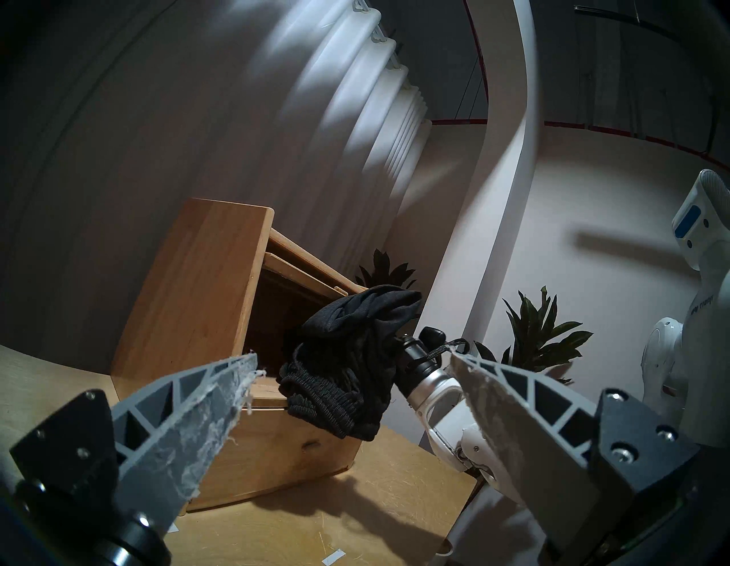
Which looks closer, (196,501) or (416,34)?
(196,501)

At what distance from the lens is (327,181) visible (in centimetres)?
157.6

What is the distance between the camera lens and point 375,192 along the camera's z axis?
1.892 meters

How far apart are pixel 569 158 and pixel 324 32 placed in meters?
1.807

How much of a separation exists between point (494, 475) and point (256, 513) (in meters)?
0.329

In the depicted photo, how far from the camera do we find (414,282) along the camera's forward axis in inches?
79.98

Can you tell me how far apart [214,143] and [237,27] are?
0.499 m

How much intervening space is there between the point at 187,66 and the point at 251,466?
4.054 ft

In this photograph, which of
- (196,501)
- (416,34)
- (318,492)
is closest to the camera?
(196,501)

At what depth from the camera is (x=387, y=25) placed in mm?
2786

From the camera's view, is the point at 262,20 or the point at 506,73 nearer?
the point at 262,20

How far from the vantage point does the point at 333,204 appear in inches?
62.82

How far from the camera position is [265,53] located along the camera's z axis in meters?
1.058

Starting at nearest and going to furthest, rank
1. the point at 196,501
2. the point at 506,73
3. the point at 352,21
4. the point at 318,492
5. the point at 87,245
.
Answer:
the point at 196,501 < the point at 318,492 < the point at 87,245 < the point at 506,73 < the point at 352,21

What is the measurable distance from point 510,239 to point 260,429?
5.406ft

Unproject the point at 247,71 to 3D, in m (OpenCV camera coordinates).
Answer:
(-0.468, -0.873, 1.028)

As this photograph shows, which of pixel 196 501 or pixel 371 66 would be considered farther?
pixel 371 66

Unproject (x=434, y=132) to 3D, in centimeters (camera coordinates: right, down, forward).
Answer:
(67.9, -135.1, 240.9)

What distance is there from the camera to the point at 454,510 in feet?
1.780

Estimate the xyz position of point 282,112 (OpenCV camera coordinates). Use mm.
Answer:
(-362, -789, 1227)

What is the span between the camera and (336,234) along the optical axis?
1.687m

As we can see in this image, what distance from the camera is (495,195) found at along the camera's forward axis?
51.91 inches

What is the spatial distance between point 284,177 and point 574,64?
254.7 cm
